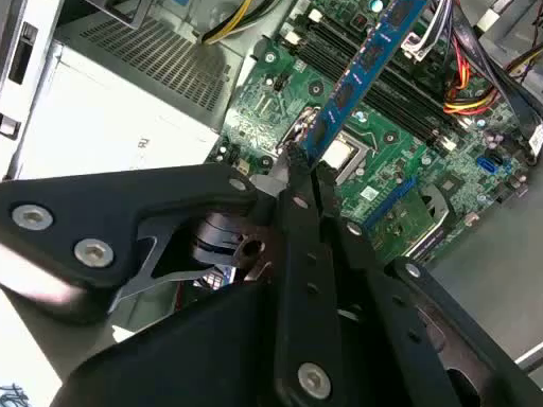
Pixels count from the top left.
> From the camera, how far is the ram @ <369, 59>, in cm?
Somewhere near 15.7 cm.
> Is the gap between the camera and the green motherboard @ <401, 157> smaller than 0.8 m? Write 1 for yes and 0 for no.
1
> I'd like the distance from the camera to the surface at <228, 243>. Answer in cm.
It's about 11.0 cm away.
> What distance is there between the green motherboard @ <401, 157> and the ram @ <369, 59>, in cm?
I get 21.2 cm.
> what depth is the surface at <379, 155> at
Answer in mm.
Roughly 355 mm from the viewpoint.
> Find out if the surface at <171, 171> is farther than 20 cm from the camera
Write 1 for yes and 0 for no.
0
